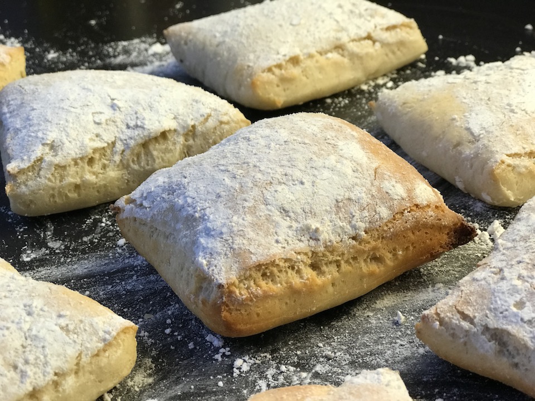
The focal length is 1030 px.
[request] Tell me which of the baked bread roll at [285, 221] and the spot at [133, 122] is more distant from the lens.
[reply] The spot at [133, 122] is the more distant one.
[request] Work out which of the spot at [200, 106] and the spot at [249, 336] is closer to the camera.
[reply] The spot at [249, 336] is in front.
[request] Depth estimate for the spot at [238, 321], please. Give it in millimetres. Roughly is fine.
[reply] About 245mm from the camera.
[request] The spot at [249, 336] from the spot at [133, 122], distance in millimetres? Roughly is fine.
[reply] It comes to 83mm.
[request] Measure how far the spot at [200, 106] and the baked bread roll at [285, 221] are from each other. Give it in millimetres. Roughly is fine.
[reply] Around 73mm, point to point.
